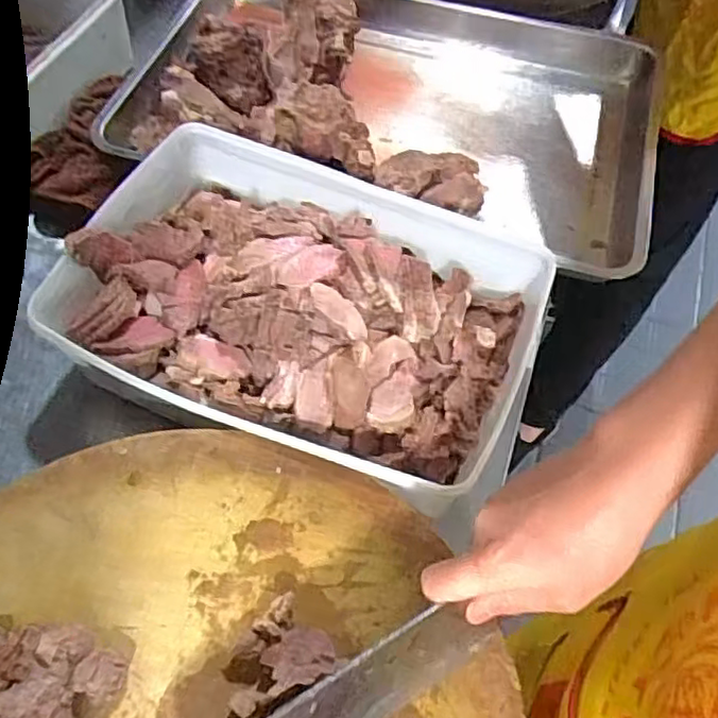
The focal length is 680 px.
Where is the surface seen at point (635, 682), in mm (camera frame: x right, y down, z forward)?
(147, 172, 363)

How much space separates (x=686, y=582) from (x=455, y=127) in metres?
0.618

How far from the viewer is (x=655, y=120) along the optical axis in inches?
34.90

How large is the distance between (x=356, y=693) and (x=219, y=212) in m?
0.406

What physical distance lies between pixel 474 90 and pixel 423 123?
0.092 m

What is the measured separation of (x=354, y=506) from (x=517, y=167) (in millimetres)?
477

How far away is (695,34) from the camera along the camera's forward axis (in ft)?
2.753

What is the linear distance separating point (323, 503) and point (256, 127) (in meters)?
0.454

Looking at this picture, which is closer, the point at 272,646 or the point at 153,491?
the point at 272,646

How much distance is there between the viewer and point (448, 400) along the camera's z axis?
1.735ft

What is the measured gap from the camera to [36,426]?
2.001 ft

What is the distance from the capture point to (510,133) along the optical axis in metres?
0.826

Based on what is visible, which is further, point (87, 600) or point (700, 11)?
point (700, 11)

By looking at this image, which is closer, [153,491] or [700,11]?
[153,491]

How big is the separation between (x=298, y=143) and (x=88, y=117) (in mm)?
236

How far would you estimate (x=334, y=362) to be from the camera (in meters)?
0.521

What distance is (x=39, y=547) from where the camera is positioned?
452 millimetres

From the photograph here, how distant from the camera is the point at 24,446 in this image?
0.599 m

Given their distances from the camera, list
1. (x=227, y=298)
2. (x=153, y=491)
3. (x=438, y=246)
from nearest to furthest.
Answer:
1. (x=153, y=491)
2. (x=227, y=298)
3. (x=438, y=246)

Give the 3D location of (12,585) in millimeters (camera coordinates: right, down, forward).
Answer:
(-223, 146, 439)

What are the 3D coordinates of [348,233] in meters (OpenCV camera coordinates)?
(-0.009, -0.113, 0.616)

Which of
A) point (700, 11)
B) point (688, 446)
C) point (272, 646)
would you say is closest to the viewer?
point (688, 446)

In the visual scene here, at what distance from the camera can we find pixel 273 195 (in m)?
0.676
